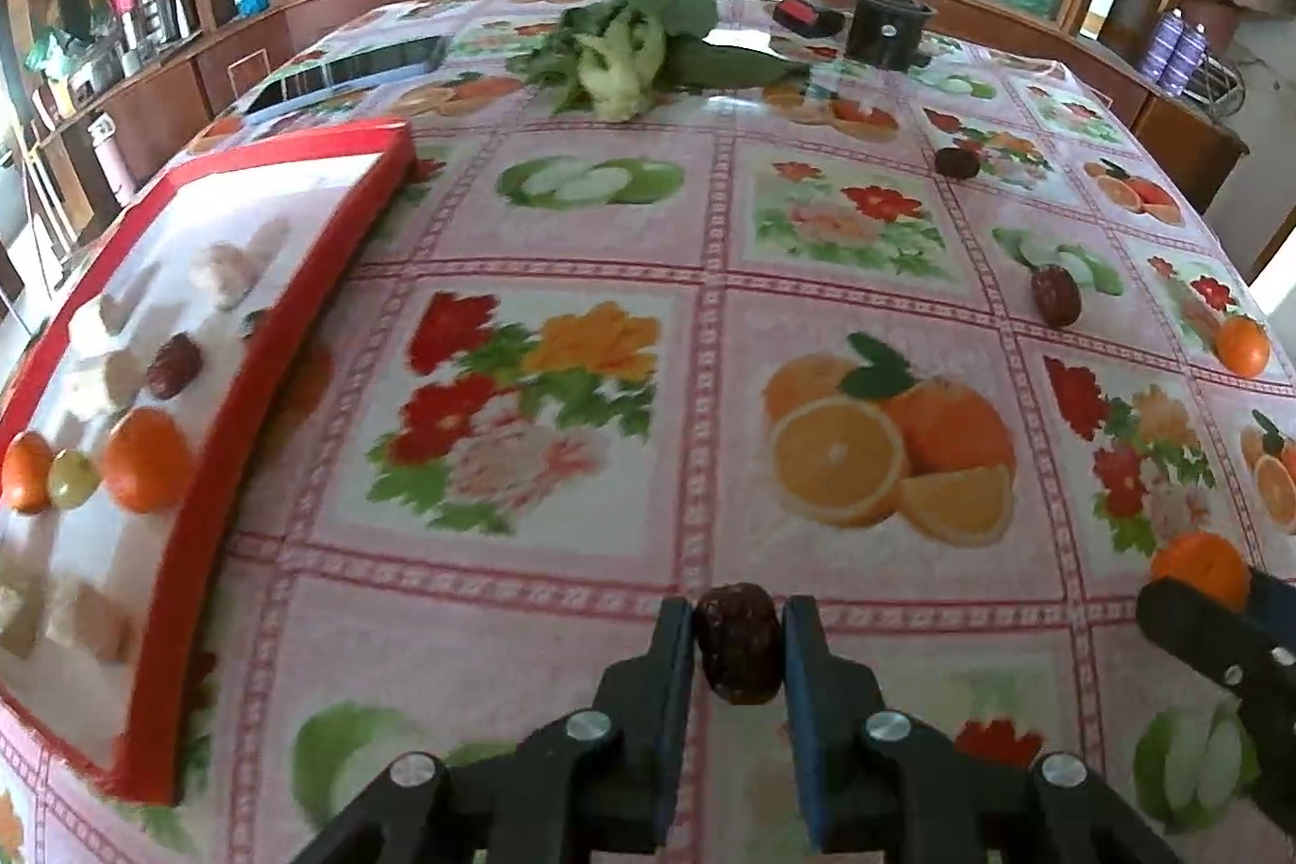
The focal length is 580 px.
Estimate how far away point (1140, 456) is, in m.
0.194
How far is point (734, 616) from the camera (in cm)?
11.4
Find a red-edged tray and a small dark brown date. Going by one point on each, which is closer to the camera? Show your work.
Red-edged tray: at (326, 246), depth ≈ 16.3 cm
Small dark brown date: at (734, 621), depth ≈ 11.3 cm
Comparison: 11.3 < 16.3
Closer to the camera: small dark brown date
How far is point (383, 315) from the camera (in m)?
0.182
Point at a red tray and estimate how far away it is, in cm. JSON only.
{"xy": [247, 404], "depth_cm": 13.3}
